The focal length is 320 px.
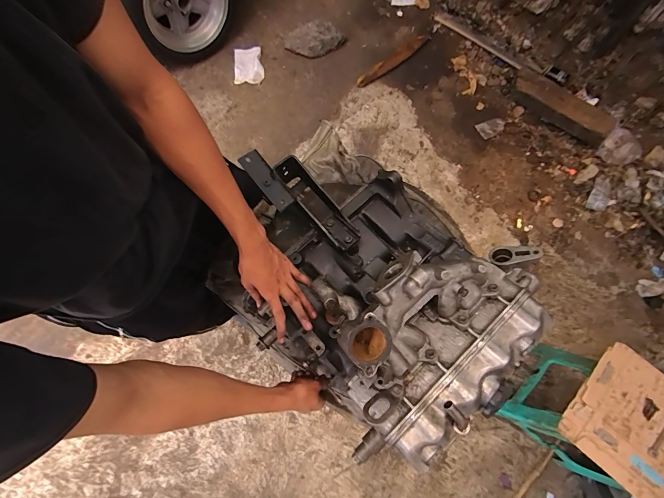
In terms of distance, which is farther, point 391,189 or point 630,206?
point 630,206

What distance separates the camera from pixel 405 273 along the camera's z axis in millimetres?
441

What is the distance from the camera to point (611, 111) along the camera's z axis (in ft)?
4.428

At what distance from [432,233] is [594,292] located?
1.135m

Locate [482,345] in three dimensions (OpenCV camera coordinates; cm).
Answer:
(22.7, 14.6, 48.2)

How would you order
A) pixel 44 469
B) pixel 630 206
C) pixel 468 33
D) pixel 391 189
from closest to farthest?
1. pixel 391 189
2. pixel 44 469
3. pixel 630 206
4. pixel 468 33

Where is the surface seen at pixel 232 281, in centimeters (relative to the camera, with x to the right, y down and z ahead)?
(-22.3, 7.2, 71.6)

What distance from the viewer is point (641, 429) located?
2.569ft

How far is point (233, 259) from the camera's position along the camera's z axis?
27.54 inches

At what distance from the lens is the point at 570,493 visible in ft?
3.650

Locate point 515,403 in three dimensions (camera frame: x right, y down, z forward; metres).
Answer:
(0.648, 0.544, 1.128)

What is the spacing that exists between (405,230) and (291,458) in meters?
1.002

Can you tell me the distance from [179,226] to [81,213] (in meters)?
0.158

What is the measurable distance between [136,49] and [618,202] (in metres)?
1.698

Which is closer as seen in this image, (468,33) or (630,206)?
(630,206)

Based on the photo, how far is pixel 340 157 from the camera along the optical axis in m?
0.771

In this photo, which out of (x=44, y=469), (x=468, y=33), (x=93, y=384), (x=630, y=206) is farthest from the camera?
(x=468, y=33)

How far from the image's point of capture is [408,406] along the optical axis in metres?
0.463

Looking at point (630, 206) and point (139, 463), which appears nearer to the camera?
point (139, 463)

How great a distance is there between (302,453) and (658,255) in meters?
1.599

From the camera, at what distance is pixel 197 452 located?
1.142 m

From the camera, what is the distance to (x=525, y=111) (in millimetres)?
1427

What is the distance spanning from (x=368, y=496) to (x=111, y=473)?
0.905 m
